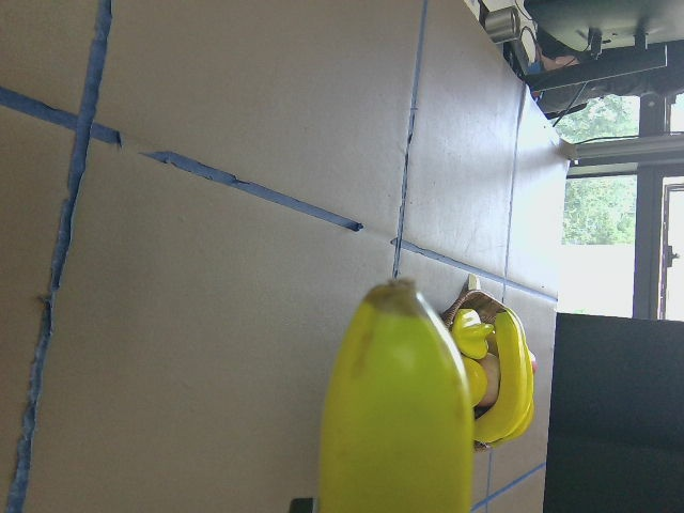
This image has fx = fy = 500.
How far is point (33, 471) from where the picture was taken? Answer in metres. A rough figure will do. 0.29 m
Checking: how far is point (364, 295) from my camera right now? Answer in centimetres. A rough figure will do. 55 cm
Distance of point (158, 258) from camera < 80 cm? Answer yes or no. yes
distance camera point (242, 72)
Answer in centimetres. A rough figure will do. 41 cm
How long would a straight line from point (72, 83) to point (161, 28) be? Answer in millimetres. 83 mm
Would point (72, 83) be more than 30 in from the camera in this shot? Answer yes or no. no
